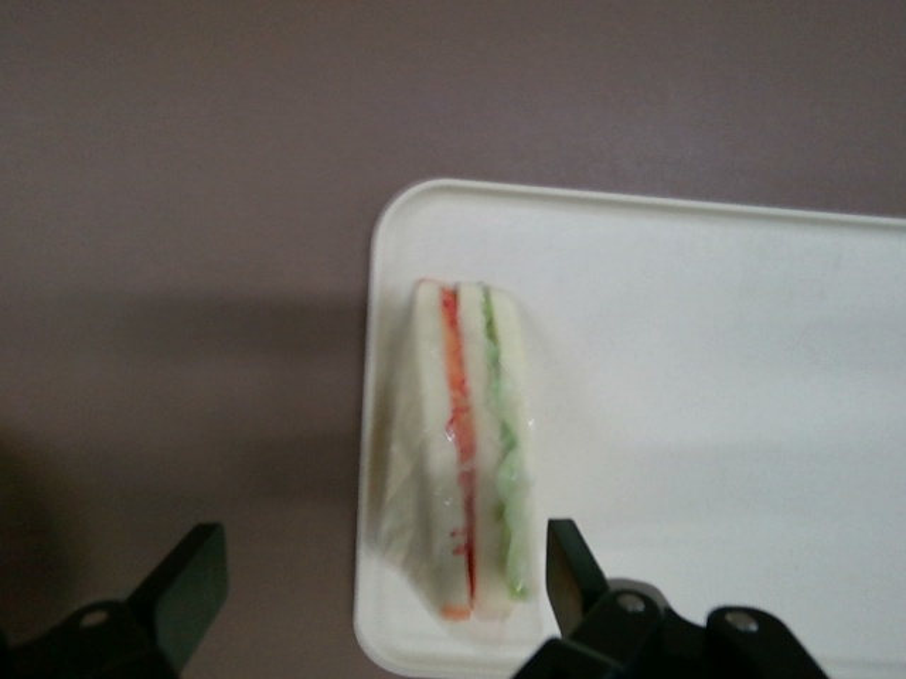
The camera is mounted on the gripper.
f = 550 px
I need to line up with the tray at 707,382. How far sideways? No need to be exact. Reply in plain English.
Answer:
The arm's lateral step to align the jaws with the tray at 707,382 is 145 millimetres right.
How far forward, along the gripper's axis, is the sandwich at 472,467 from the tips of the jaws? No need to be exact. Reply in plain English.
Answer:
The along-axis distance from the fingertips to the sandwich at 472,467 works out to 71 millimetres.
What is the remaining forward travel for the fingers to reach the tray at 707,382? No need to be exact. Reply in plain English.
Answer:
Counting only the direction the gripper points, the tray at 707,382 is ahead of the jaw tips by 129 millimetres.
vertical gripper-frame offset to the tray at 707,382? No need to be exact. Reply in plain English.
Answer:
In the eye-in-hand camera, the up/down gap between the gripper's aim and the tray at 707,382 is 12 millimetres up.
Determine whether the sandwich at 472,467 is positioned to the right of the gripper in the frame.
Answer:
yes
